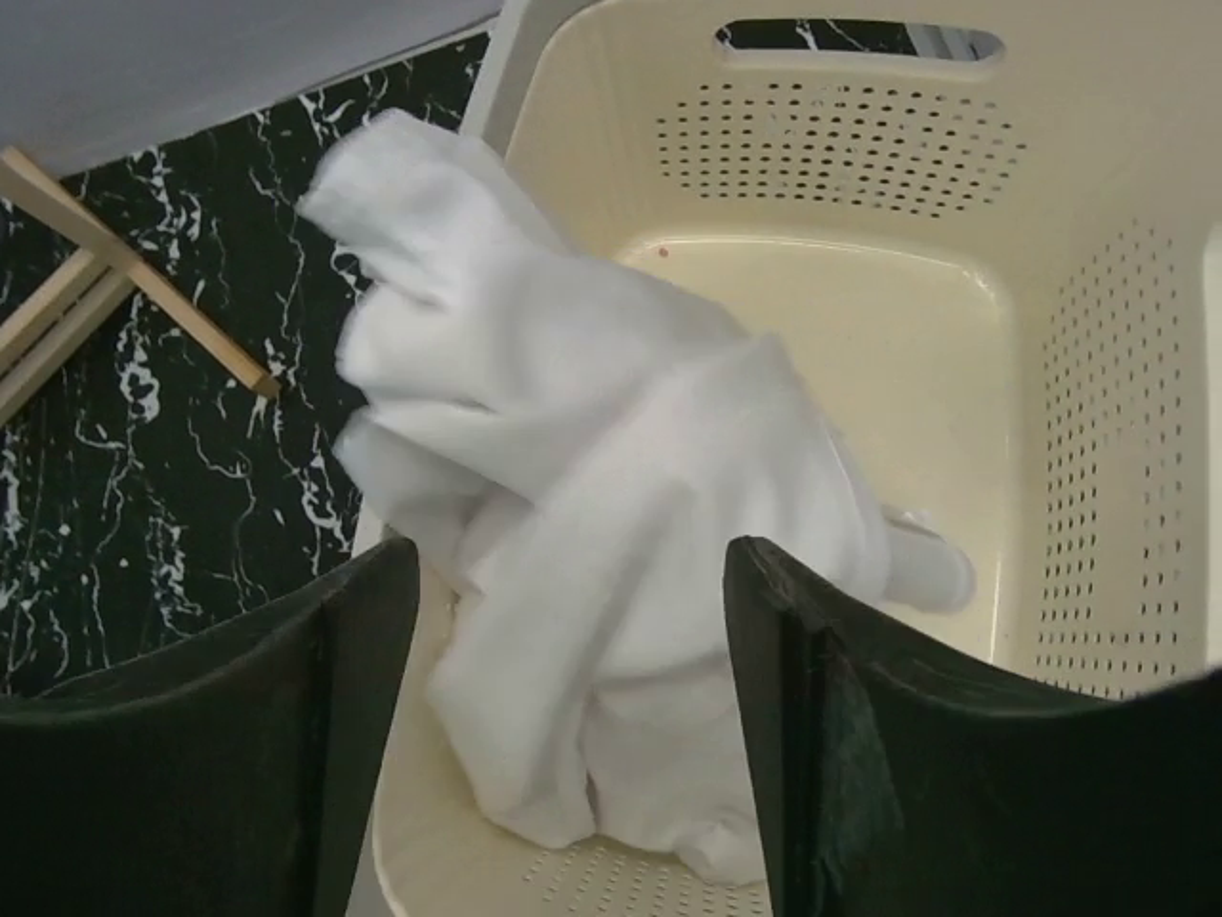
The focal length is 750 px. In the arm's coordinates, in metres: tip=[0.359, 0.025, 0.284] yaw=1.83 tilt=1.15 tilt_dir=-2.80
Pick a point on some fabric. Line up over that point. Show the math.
Fabric: pixel (575, 428)
Spot straight below the gripper: (628, 590)
Gap right in the image ≈ -0.013 m
Gap up in the image ≈ 0.046 m
Image right, in the arm's axes = (cos(yaw), sin(yaw)) = (cos(1.83), sin(1.83)) = (-0.256, 0.967)
Image up, in the arm's axes = (-sin(yaw), cos(yaw)) = (-0.967, -0.256)
Move = gap right × image right + gap up × image up = -0.013 × (-0.256, 0.967) + 0.046 × (-0.967, -0.256) = (-0.041, -0.024) m
New position = tip + move = (0.359, 0.025) + (-0.041, -0.024) = (0.318, 0.001) m
Distance to move = √((-0.041)² + (-0.024)²) = 0.048 m
Lined up before the move (within 0.02 m)? 0.048 ≥ 0.02, so no
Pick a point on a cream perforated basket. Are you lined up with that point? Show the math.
Cream perforated basket: pixel (978, 247)
Spot straight below the gripper: (628, 590)
Gap right in the image ≈ 0.171 m
Gap up in the image ≈ 0.193 m
Image right, in the arm's axes = (cos(yaw), sin(yaw)) = (cos(1.83), sin(1.83)) = (-0.256, 0.967)
Image up, in the arm's axes = (-sin(yaw), cos(yaw)) = (-0.967, -0.256)
Move = gap right × image right + gap up × image up = 0.171 × (-0.256, 0.967) + 0.193 × (-0.967, -0.256) = (-0.230, 0.116) m
New position = tip + move = (0.359, 0.025) + (-0.230, 0.116) = (0.129, 0.141) m
Distance to move = √((-0.230)² + 0.116²) = 0.258 m
Lined up (within 0.02 m)? 0.258 ≥ 0.02, so no
